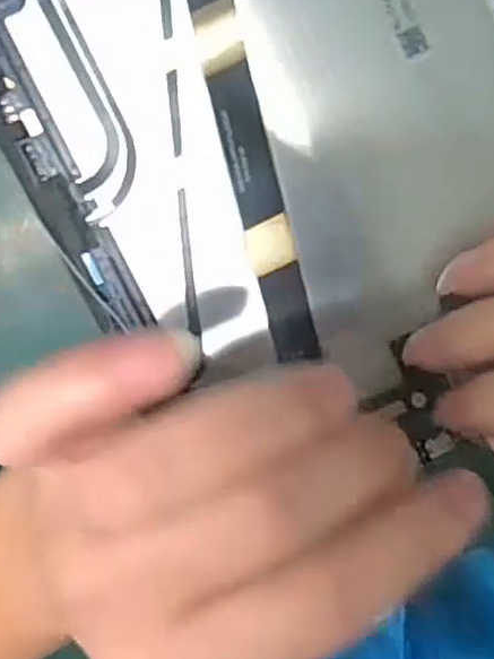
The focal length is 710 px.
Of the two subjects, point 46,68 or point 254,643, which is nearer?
point 254,643

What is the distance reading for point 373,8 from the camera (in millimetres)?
204

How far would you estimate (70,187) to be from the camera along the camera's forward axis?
0.210m

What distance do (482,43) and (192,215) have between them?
0.336ft

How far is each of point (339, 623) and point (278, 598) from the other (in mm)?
12

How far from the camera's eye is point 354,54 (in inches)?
8.19

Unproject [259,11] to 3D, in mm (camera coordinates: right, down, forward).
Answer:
(4, -95, 202)

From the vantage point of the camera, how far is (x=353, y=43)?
207 millimetres

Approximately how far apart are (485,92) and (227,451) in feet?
0.473

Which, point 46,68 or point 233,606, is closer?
point 233,606

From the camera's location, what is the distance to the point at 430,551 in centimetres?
14.7

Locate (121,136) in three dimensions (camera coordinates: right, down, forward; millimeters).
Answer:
(-38, -59, 211)

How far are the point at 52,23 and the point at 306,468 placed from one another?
0.152 meters

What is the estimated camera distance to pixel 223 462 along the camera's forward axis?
12.8 cm

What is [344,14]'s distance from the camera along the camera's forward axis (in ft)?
0.672

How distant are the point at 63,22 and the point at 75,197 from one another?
0.170 ft

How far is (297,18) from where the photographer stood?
20.4 cm

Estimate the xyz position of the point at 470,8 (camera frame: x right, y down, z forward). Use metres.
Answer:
(0.067, -0.096, 0.201)

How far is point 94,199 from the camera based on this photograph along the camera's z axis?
8.41 inches

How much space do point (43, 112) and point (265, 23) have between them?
71 millimetres
